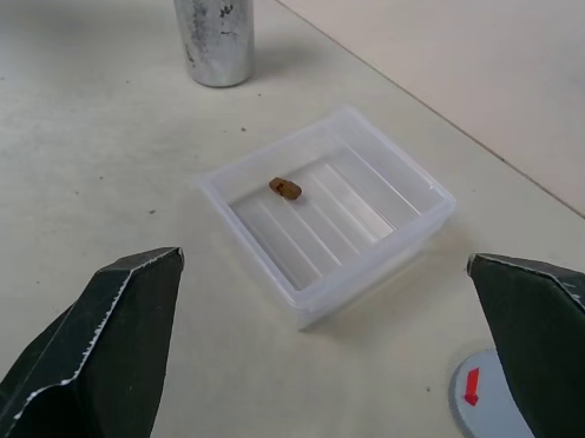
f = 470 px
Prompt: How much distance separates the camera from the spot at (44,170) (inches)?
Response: ~11 inches

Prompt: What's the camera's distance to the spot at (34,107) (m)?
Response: ~0.32 metres

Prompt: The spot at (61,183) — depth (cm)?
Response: ~28 centimetres

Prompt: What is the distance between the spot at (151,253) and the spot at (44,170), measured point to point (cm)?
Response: ~23 centimetres

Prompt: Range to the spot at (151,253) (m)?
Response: ~0.10 metres

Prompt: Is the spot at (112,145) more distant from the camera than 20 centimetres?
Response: yes

